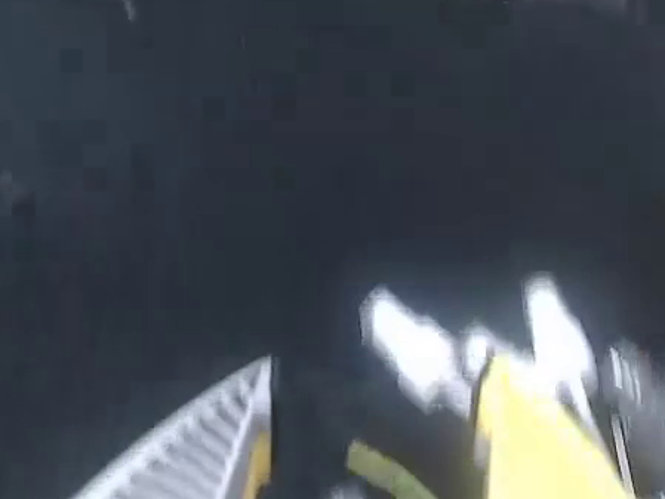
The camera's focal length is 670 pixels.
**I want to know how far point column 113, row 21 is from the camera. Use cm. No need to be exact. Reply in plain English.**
I'd estimate 42 centimetres.

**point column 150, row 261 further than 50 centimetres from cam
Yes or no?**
no

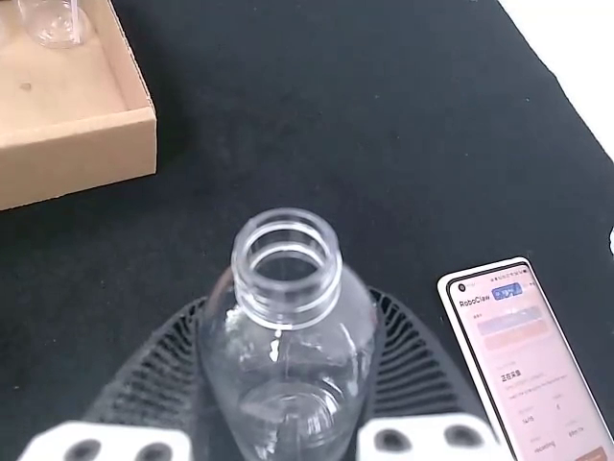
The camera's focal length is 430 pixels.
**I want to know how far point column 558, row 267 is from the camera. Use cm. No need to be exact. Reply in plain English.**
I'd estimate 30 centimetres.

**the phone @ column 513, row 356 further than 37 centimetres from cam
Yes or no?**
no

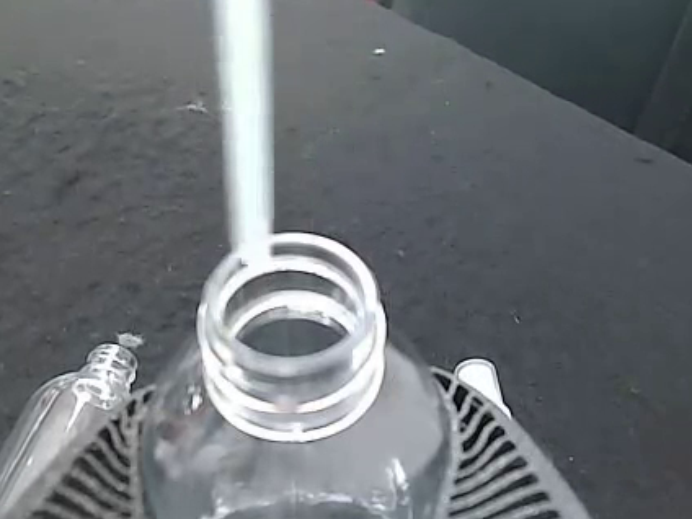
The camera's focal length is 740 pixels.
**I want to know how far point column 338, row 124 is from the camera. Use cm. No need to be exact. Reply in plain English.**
I'd estimate 45 centimetres.

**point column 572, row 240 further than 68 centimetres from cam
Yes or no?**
no

